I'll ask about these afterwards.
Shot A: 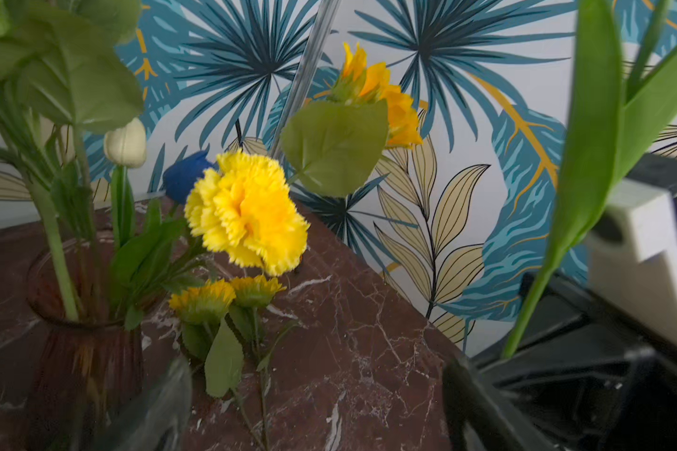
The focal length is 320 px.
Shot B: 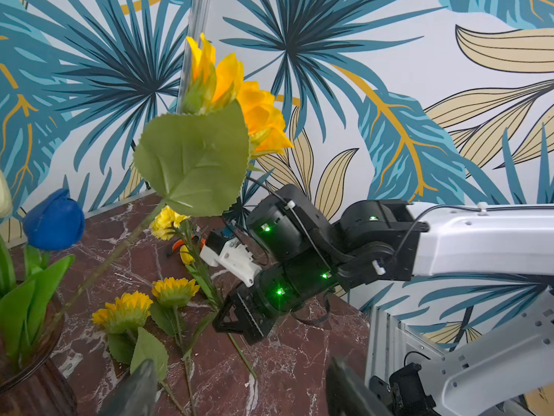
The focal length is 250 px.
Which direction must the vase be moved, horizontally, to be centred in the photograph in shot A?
Right.
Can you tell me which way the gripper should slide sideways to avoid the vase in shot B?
Right.
